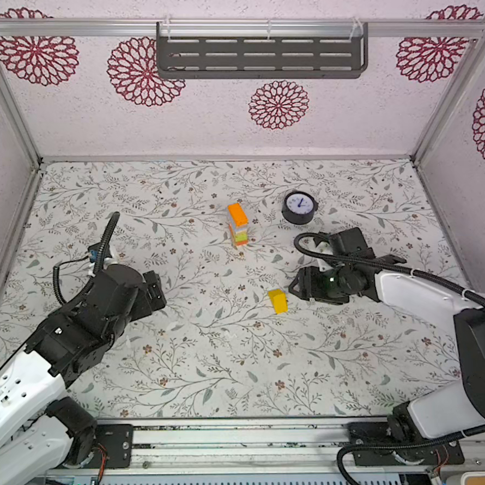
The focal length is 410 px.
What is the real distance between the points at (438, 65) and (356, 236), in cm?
60.4
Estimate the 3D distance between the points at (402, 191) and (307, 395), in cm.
64.8
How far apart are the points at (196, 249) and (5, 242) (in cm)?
53.1
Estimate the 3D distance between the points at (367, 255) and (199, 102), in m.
0.626
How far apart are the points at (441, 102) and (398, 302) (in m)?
0.739
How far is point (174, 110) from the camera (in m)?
1.151
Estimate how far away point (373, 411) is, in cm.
79.9
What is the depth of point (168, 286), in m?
0.968
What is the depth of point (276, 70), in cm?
95.7
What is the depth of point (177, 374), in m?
0.844
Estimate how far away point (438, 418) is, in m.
0.597
